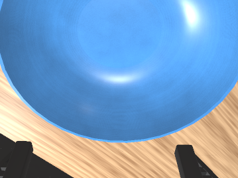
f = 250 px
How much further away from here is the surface at (23, 108) than the bowl at pixel (122, 44)?
5.9 cm
How much further away from here is the surface at (117, 174) than the surface at (190, 106)?
14.2 cm
How much further away from here is the surface at (219, 113) than the surface at (100, 43)?
6.3 cm
How much further away from here is the surface at (158, 164) than the surface at (216, 116)?
6.0 cm
Next, the distance between the bowl at pixel (122, 44) and the surface at (23, 108).
15.1 cm
